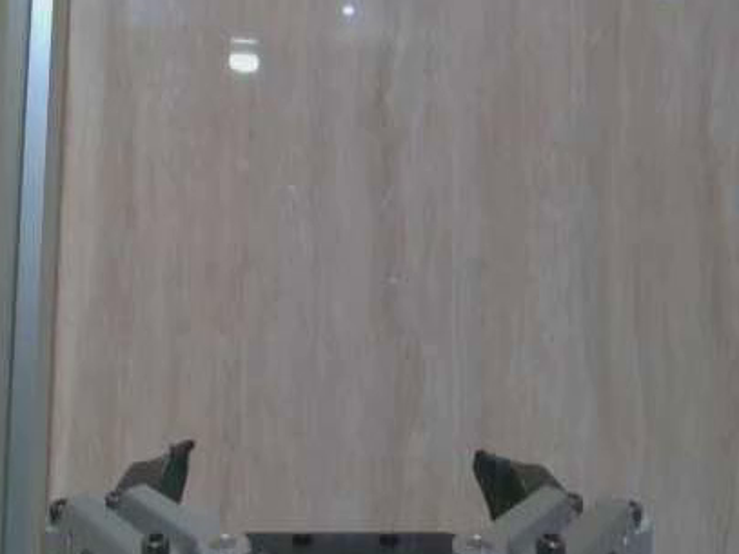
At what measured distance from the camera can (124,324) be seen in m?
0.557

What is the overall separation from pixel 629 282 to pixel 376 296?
11.38 inches

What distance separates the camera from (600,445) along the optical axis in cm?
64.6

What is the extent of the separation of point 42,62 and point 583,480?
2.072 ft

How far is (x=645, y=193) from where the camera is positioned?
71.1 centimetres

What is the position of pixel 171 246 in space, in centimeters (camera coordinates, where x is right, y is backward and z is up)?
(-20.3, -58.1, 2.3)

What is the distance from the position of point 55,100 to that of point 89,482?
0.278 m

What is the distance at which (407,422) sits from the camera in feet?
1.983

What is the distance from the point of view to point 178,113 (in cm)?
60.5

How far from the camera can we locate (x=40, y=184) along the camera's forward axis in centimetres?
52.3

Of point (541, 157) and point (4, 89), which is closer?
point (4, 89)

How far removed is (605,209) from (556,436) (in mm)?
205

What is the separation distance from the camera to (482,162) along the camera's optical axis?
26.49 inches

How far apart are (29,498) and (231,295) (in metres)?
0.226

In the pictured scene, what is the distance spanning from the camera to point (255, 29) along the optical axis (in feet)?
2.087

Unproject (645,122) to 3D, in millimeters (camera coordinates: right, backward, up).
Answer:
(320, -726, 135)

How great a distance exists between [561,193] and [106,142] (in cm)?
49.8

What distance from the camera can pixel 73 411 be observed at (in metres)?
0.531

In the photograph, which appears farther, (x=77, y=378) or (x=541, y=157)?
(x=541, y=157)

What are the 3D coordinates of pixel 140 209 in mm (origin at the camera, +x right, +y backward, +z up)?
(-235, -580, 51)
